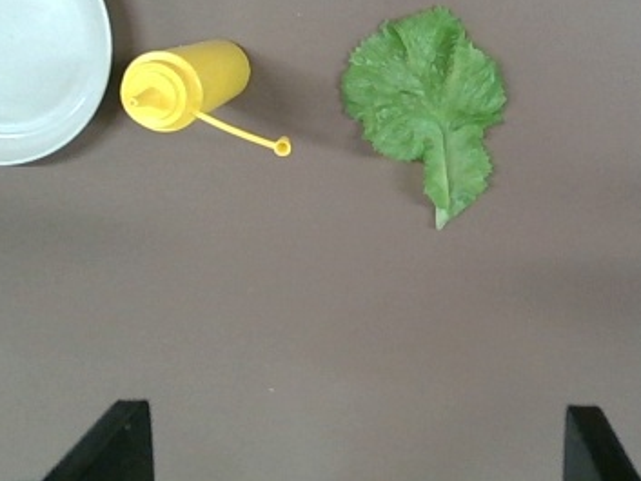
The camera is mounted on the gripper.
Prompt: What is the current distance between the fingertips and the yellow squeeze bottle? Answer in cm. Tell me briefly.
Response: Roughly 28.6 centimetres.

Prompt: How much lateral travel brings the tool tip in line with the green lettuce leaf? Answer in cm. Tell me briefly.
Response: Probably 2.5 centimetres right.

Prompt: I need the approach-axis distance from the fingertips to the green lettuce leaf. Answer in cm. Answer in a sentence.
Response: I'd say 37.8 centimetres.

